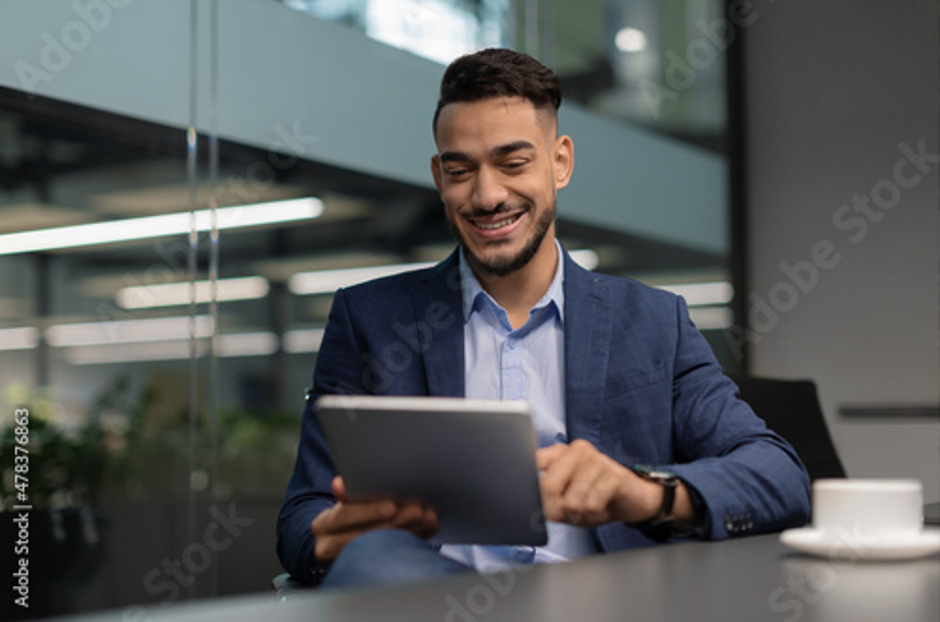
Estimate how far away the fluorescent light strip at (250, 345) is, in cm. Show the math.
Endpoints: (217, 346), (276, 343)
Physical size ≈ 17.1 cm
Apparent size = √((276 − 217)² + (346 − 343)²) = 59 px
Focal length ≈ 1030 px
Distance from the camera = focal length × physical size / apparent size = 1030 × 17.1 / 59 = 298.5 cm
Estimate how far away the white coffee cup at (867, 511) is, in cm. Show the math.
Endpoints: (812, 507), (922, 507)
Physical size ≈ 12.1 cm
Apparent size = 922 − 812 = 110 px
Distance from the camera = focal length × physical size / apparent size = 1030 × 12.1 / 110 = 113.3 cm
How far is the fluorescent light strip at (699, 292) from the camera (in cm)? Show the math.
Endpoints: (657, 287), (729, 283)
Physical size ≈ 33.5 cm
Apparent size = √((729 − 657)² + (287 − 283)²) = 72 px
Distance from the camera = focal length × physical size / apparent size = 1030 × 33.5 / 72 = 479.2 cm
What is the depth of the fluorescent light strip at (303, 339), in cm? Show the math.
Endpoints: (283, 341), (321, 340)
Physical size ≈ 11.8 cm
Apparent size = √((321 − 283)² + (341 − 340)²) = 38 px
Distance from the camera = focal length × physical size / apparent size = 1030 × 11.8 / 38 = 319.8 cm
